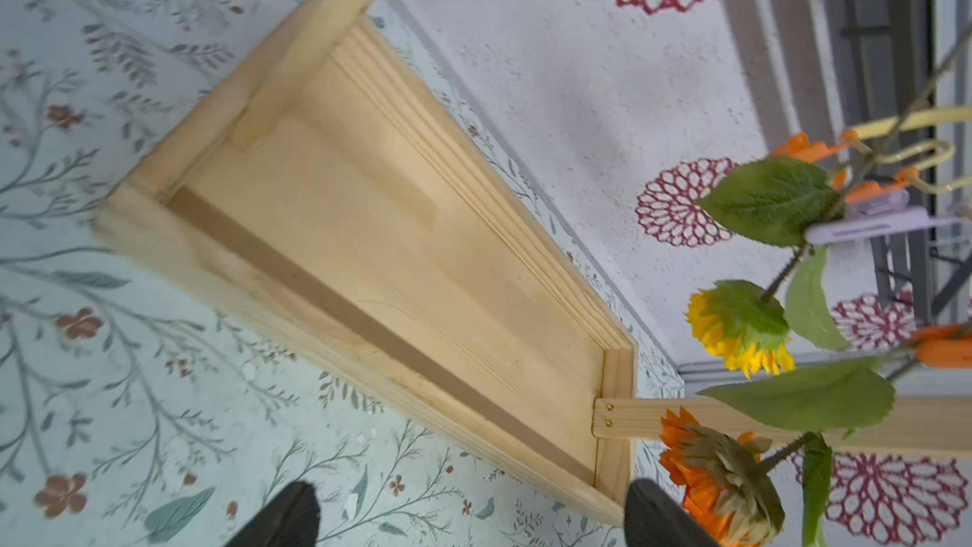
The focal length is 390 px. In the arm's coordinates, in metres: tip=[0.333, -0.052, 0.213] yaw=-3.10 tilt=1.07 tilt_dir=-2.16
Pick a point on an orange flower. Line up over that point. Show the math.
Orange flower: pixel (732, 502)
Going straight down, the gripper lands at: (218, 452)
Error right in the picture ≈ 0.214 m
Error up in the picture ≈ -0.028 m
Picture right, in the arm's axes = (cos(yaw), sin(yaw)) = (cos(-3.10), sin(-3.10)) = (-0.999, -0.042)
Picture up, in the arm's axes = (-sin(yaw), cos(yaw)) = (0.042, -0.999)
Move = error right × picture right + error up × picture up = 0.214 × (-0.999, -0.042) + (-0.028) × (0.042, -0.999) = (-0.215, 0.019) m
Goal = tip + move = (0.333, -0.052) + (-0.215, 0.019) = (0.118, -0.033) m
Length of the move = √((-0.215)² + 0.019²) = 0.216 m
Lined up before the move (within 0.02 m)? 0.216 ≥ 0.02, so no
